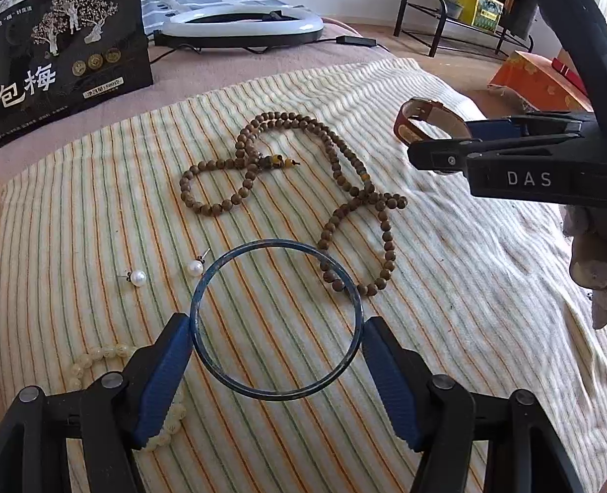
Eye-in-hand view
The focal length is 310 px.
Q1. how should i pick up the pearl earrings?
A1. gently, one at a time, minding the thin posts

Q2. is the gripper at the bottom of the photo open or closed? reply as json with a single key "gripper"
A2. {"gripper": "open"}

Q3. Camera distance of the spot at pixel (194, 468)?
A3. Approx. 10.3 cm.

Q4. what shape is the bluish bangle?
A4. a round ring

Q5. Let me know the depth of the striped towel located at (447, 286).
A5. Approx. 17.4 cm.

